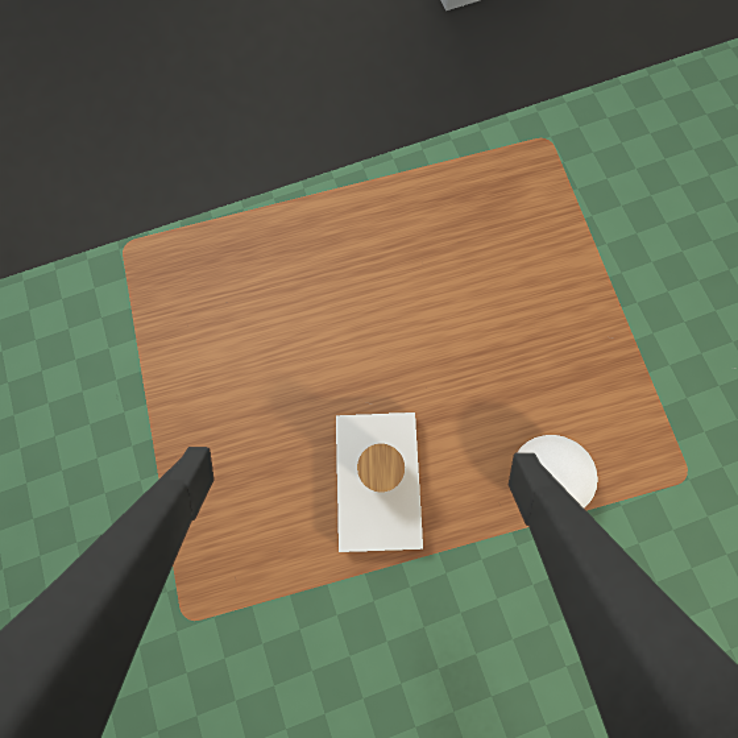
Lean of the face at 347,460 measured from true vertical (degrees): 90
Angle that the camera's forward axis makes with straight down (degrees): 13
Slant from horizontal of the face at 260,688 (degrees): 0
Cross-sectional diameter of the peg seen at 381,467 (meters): 0.028
